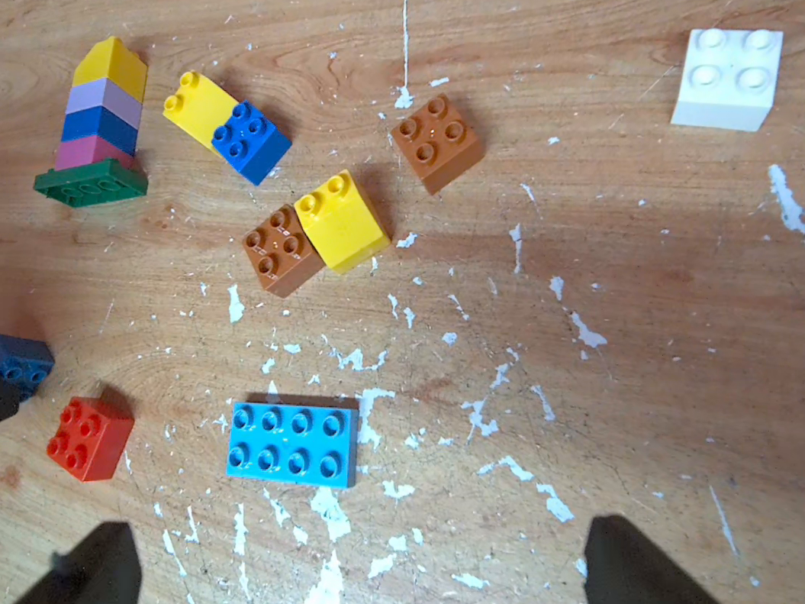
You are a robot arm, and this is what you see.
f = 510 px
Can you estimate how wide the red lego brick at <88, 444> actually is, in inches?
The red lego brick at <88, 444>: about 1.4 inches.
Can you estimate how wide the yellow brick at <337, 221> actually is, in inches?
The yellow brick at <337, 221>: about 1.3 inches.
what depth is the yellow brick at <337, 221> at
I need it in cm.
Around 24.8 centimetres.
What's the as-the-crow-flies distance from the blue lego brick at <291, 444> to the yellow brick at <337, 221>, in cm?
Straight line: 10.0 centimetres.
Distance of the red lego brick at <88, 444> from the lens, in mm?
Looks like 272 millimetres.
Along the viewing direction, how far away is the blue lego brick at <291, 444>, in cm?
24.1 centimetres.
